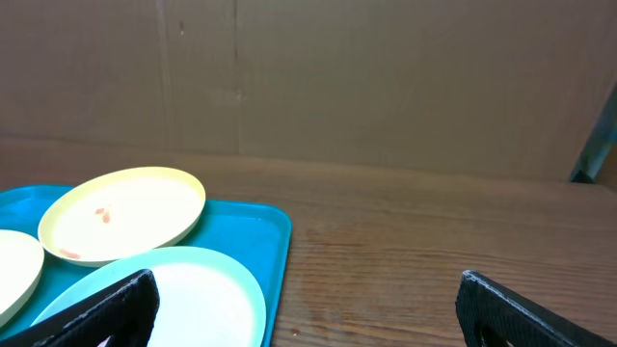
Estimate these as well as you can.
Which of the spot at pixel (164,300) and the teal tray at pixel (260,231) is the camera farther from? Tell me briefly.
My answer is the teal tray at pixel (260,231).
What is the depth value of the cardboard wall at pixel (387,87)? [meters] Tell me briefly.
Around 0.569 meters.
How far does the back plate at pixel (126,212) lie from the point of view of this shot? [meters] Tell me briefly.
Around 0.416 meters.
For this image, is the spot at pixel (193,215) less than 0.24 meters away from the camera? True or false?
false
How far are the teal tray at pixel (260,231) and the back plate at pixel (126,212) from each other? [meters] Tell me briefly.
About 0.182 meters.
